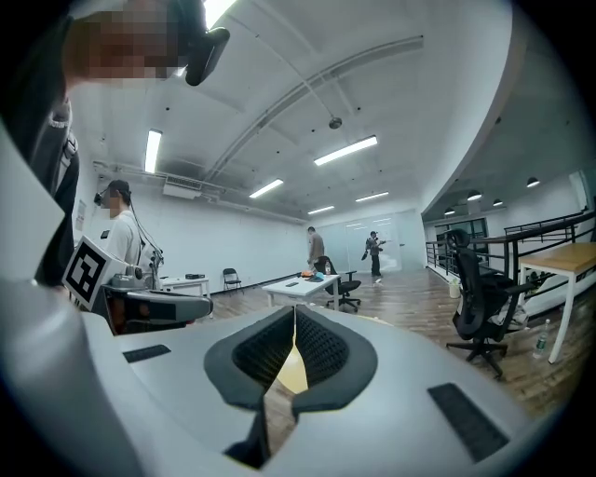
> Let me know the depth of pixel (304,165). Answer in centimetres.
Approximately 400.3 cm
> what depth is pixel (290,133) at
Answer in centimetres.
Approximately 271.4 cm
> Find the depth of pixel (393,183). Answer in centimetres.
Approximately 504.6 cm
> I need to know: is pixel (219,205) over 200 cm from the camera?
Yes
